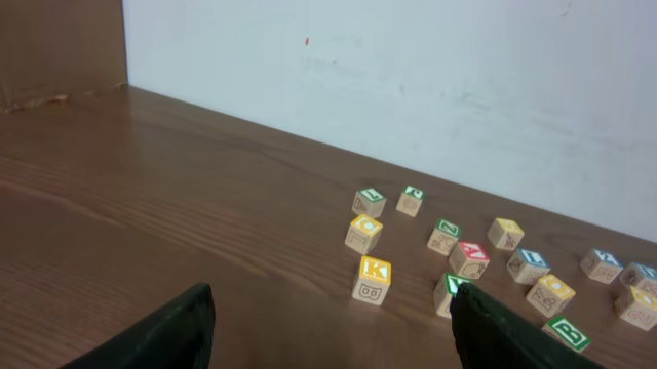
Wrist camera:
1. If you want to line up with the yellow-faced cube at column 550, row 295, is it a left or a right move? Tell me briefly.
From what I can see, right.
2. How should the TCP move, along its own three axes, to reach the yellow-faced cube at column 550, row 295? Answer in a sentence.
Move the gripper 23.4 centimeters to the right, 18.8 centimeters down and 19.4 centimeters forward.
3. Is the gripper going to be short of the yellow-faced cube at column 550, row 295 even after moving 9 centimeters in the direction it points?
yep
